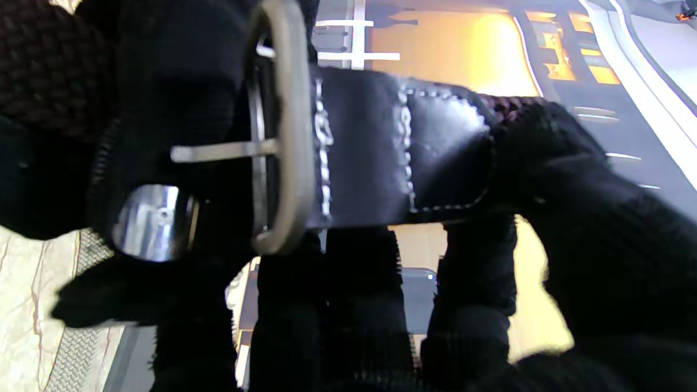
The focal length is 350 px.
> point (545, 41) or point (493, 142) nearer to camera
Point (493, 142) is in front.
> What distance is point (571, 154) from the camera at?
It's 73 millimetres away.
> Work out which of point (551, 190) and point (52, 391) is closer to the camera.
Point (551, 190) is closest.
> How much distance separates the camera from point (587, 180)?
Point (587, 180) sits about 66 millimetres away.
